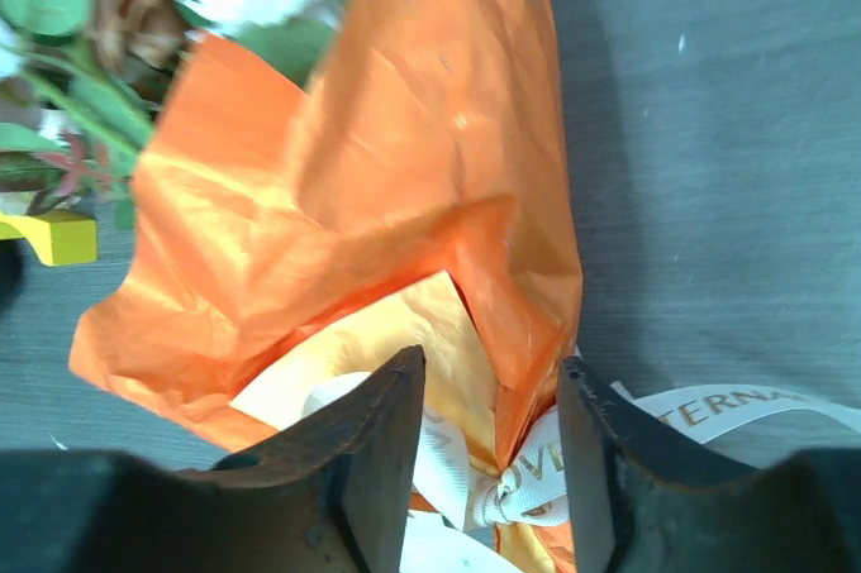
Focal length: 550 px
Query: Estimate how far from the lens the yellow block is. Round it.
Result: Estimated at 0.30 metres.
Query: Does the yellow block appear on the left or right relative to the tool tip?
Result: I'm going with left.
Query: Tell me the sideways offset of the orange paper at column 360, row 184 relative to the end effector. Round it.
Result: Roughly 0.04 metres left for the orange paper.
